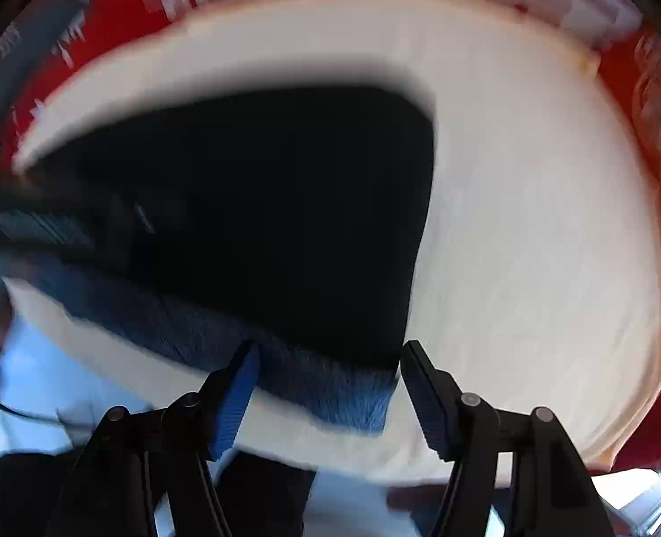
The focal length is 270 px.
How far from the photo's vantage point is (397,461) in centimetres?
15.6

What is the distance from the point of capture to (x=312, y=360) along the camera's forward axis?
139 mm

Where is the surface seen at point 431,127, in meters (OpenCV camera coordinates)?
(0.065, -0.092, 0.151)

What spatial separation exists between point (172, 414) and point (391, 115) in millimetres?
192

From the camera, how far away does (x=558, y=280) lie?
12.9 cm

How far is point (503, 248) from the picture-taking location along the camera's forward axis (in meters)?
0.135

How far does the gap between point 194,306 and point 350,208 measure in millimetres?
109

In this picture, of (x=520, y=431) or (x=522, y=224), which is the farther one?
(x=522, y=224)

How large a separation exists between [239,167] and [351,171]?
0.070m

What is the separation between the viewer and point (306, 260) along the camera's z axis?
0.146 m

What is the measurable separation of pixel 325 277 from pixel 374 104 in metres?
0.119

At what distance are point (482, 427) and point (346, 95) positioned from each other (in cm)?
19.5

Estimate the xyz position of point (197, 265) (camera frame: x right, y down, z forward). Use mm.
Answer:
(-81, -2, 152)

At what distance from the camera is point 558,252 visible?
0.428 ft

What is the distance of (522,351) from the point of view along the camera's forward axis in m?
0.128

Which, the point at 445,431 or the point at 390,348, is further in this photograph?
the point at 390,348

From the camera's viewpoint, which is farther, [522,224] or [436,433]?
[522,224]

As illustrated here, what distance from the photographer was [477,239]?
137mm

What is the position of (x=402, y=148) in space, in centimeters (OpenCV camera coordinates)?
(4.4, -7.3, 15.1)

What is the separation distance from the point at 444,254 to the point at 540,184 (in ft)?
0.306

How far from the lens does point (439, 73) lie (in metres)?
0.158
